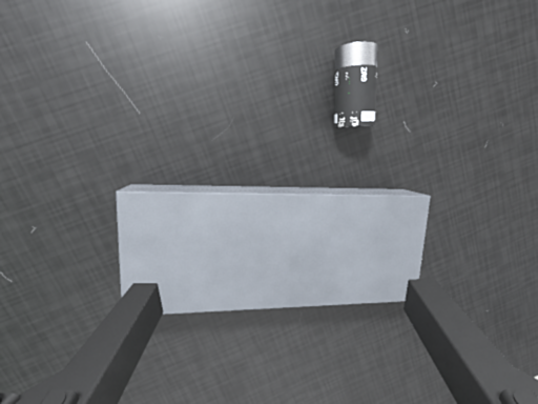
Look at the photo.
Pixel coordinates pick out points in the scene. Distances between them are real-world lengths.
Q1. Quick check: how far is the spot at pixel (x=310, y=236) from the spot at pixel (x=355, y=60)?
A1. 14 centimetres

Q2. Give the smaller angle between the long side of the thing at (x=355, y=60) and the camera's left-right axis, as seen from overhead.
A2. 88°

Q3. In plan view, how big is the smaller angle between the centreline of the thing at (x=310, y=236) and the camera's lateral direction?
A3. 2°

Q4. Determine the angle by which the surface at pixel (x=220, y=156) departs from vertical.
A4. 90°

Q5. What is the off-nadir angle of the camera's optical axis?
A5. 14°

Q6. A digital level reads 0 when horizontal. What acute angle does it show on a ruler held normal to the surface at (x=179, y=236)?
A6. 90°

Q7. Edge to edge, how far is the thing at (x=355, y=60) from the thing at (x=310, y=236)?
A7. 5 centimetres

